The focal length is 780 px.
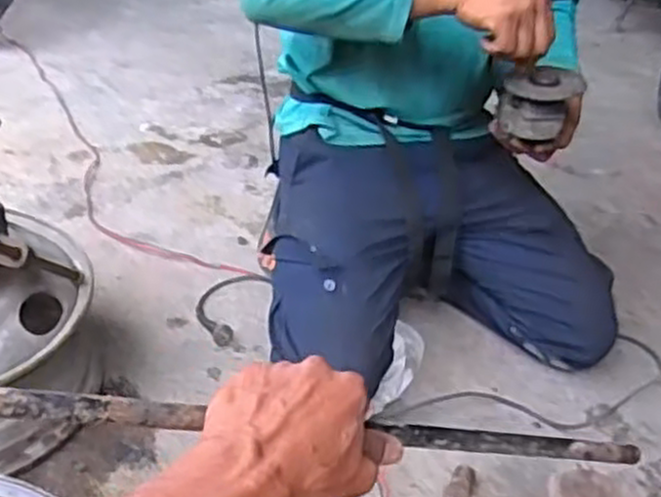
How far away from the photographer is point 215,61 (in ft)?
8.010

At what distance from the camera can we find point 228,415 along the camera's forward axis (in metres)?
0.430

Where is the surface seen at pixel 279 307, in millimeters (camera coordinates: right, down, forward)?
(-72, 83, 1088)

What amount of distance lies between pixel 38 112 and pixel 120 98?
0.250 metres

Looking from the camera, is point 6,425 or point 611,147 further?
point 611,147

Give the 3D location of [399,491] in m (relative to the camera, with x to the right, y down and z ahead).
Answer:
(0.093, 0.326, 1.026)

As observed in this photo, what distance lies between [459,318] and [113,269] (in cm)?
63.1

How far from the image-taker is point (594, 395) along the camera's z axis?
1.229m

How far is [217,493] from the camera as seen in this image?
36.9cm

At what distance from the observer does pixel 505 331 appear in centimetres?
125.2

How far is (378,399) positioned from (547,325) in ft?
0.938

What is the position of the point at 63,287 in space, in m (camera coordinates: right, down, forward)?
(-0.361, 0.052, 1.024)

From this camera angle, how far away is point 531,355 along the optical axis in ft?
4.271

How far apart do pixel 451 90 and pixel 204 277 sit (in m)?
0.543

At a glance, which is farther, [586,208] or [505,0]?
[586,208]

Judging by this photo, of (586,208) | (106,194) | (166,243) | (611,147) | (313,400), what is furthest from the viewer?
(611,147)

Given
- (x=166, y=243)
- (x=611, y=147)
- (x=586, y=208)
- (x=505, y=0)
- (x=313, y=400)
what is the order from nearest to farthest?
(x=313, y=400) < (x=505, y=0) < (x=166, y=243) < (x=586, y=208) < (x=611, y=147)

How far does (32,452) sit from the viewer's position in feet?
3.227

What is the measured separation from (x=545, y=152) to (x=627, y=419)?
448mm

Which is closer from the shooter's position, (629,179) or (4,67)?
(629,179)

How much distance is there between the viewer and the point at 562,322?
3.926ft

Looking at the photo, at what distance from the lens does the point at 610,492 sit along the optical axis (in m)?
0.859

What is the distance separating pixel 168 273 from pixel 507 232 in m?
0.599
